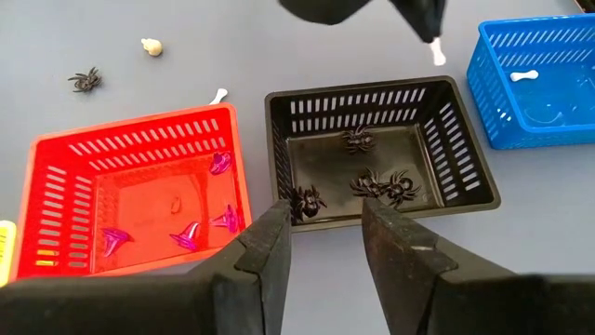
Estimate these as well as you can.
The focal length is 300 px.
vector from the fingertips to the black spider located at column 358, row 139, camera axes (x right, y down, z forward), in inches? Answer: [1.9, -1.8, 6.8]
